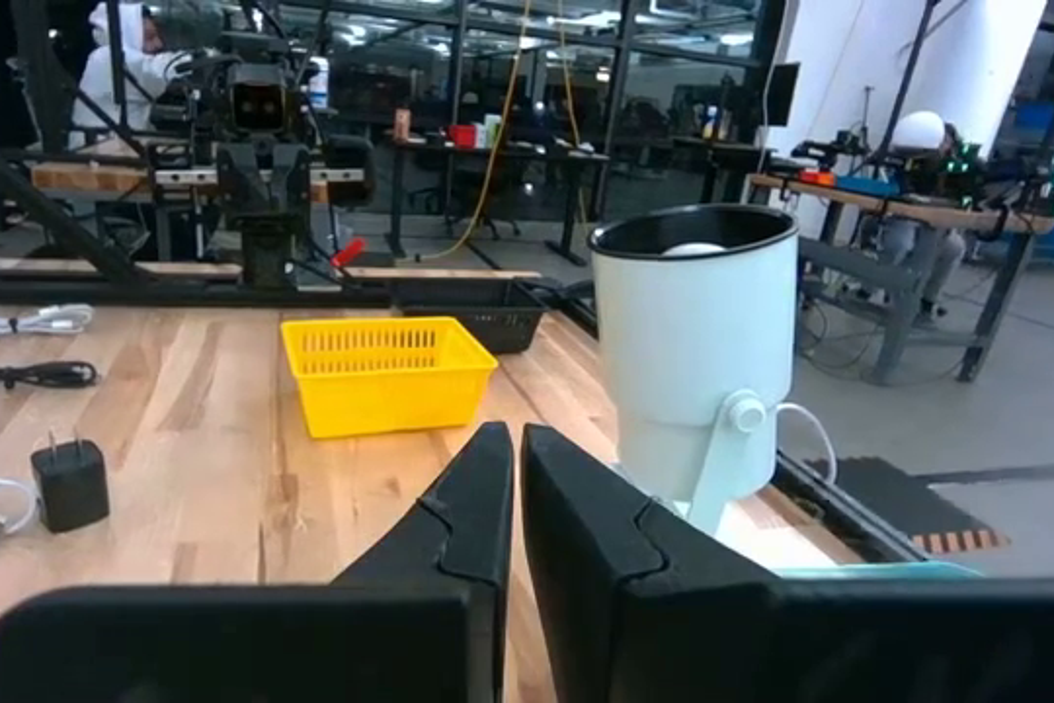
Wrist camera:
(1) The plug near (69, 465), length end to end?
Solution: approximately 48 mm
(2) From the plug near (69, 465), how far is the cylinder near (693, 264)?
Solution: approximately 342 mm
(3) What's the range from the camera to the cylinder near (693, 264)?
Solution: approximately 299 mm
